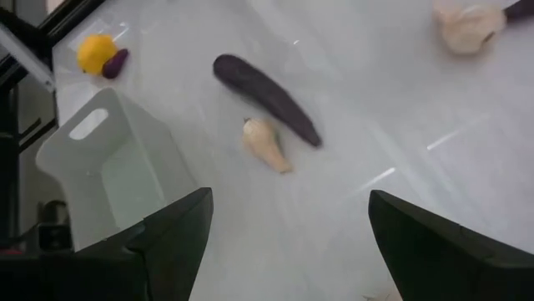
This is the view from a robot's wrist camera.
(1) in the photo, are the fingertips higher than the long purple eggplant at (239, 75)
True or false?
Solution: false
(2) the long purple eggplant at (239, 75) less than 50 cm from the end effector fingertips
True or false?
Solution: true
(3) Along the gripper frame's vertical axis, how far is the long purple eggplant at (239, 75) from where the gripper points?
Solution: 3.0 cm up
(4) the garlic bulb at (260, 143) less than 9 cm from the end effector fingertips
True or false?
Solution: false
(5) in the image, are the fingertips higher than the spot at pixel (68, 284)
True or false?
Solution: true
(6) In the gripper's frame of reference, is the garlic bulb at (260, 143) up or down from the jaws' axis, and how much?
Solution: 3.4 cm down
